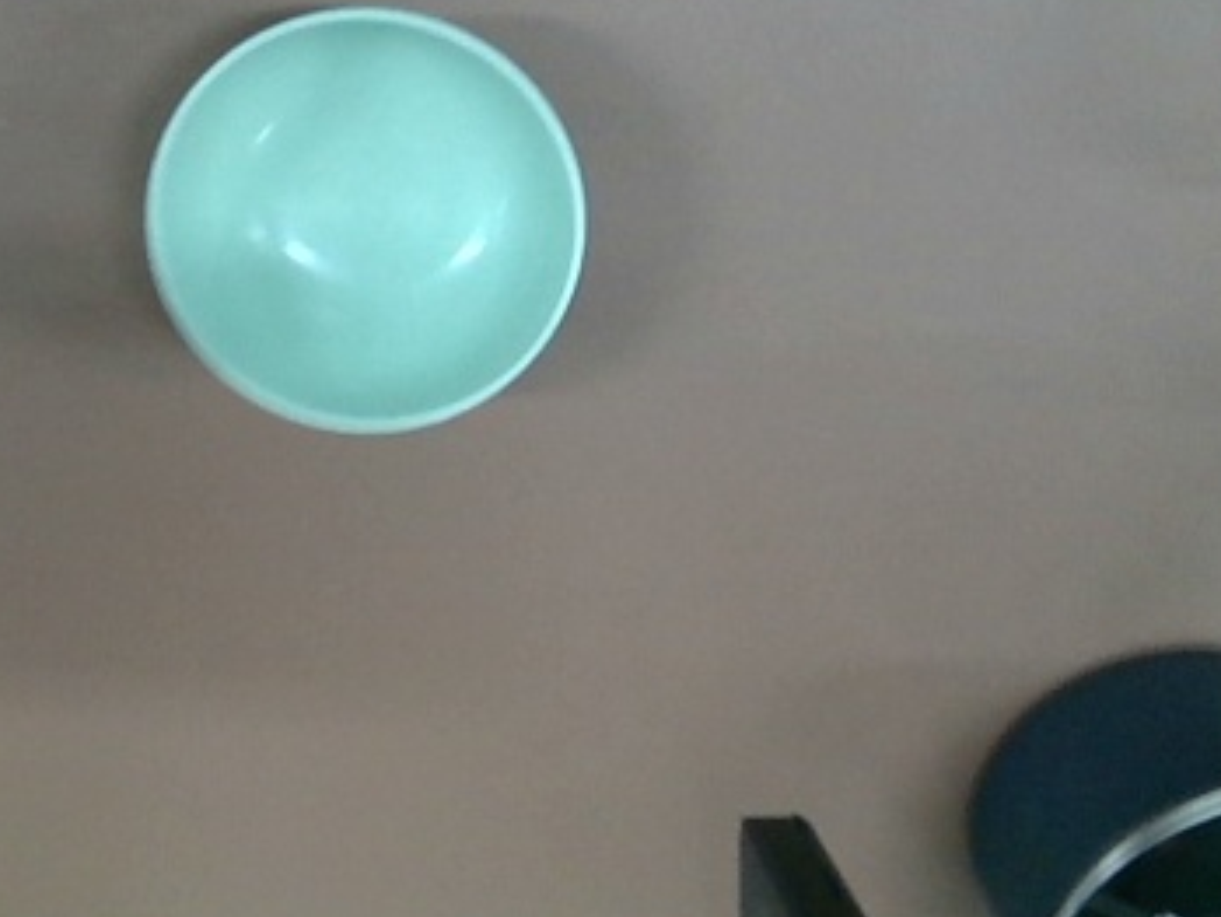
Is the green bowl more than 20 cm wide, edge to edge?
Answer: No.
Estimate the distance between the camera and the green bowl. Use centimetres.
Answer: 45.9 cm.
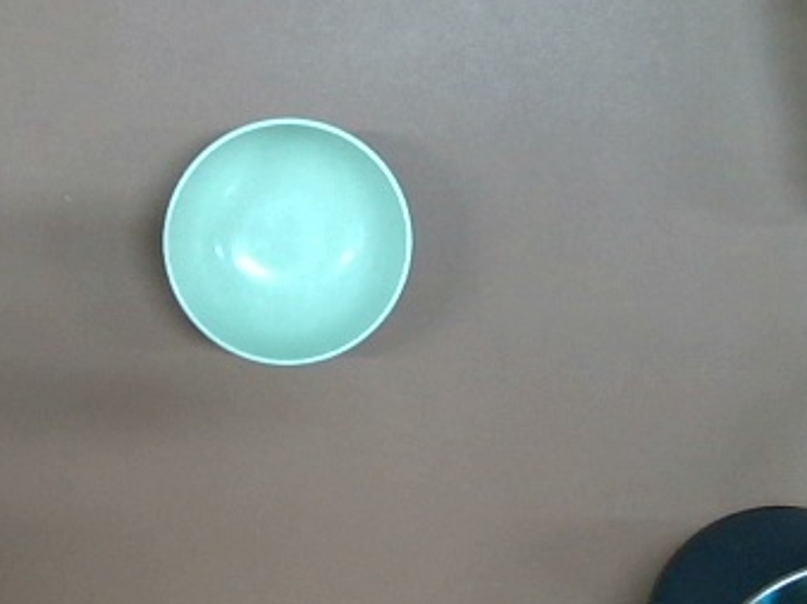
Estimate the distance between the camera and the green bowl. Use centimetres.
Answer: 54.7 cm.
